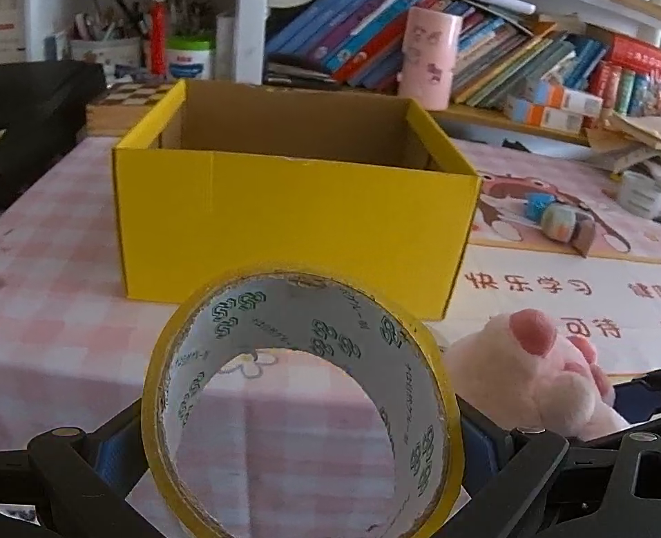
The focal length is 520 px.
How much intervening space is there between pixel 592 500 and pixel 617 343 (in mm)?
357

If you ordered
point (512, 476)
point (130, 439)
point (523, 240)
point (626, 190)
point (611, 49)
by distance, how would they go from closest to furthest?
1. point (512, 476)
2. point (130, 439)
3. point (523, 240)
4. point (626, 190)
5. point (611, 49)

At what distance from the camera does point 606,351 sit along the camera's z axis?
371 mm

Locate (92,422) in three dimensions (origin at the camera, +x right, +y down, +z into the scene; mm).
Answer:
(-153, 99, 298)

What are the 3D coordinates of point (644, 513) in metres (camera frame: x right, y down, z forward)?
(0.048, 0.037, 0.062)

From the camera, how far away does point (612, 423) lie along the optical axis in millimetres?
164

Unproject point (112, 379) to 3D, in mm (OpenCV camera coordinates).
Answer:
(-130, 66, 285)

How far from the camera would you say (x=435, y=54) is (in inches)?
29.14

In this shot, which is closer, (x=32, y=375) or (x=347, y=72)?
(x=32, y=375)

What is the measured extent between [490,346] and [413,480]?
0.073m

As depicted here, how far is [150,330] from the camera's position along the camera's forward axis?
326 millimetres

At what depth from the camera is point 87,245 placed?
40.1 centimetres

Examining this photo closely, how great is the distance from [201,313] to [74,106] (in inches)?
26.60

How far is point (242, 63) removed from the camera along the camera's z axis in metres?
0.736

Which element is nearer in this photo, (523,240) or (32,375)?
(32,375)

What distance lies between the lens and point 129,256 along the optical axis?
1.077ft

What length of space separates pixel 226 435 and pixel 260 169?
16.5 cm

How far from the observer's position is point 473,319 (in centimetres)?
38.6

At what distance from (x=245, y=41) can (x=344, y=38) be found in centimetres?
17.5

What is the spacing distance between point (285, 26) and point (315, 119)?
398 mm

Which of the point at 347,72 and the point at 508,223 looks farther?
the point at 347,72

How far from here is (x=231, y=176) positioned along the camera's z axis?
0.304m

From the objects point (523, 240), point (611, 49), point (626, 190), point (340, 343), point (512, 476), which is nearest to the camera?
point (512, 476)
